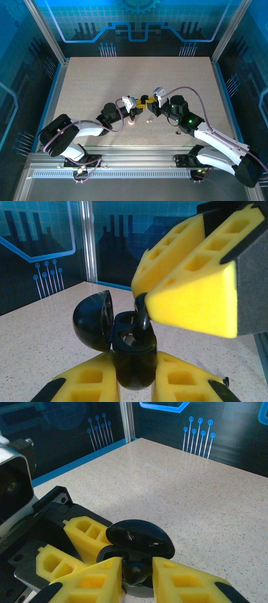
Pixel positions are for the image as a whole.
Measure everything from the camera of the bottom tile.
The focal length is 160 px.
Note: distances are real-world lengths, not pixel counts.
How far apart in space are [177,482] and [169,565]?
0.469 metres

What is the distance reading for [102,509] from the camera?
469 millimetres

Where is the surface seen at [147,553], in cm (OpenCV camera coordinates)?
(0.8, 3.3, 11.0)

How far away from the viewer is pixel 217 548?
343mm

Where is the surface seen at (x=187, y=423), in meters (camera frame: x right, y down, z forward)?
(0.195, -0.303, 0.607)

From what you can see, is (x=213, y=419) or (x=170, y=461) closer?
(x=213, y=419)

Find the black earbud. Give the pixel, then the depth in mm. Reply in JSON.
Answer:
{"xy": [135, 571], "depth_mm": 87}

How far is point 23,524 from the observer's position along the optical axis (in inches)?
4.93

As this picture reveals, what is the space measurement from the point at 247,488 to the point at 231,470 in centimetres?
10.2

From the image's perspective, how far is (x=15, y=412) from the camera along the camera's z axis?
53.1cm

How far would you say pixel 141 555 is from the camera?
10.9 centimetres

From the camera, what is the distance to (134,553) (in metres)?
0.110

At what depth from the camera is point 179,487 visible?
50.3cm

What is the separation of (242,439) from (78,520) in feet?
1.858

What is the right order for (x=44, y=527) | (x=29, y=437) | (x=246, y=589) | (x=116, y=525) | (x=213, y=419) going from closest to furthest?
1. (x=116, y=525)
2. (x=44, y=527)
3. (x=246, y=589)
4. (x=213, y=419)
5. (x=29, y=437)

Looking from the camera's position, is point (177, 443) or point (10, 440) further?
point (177, 443)

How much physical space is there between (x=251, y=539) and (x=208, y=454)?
0.367 metres

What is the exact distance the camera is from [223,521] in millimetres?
393
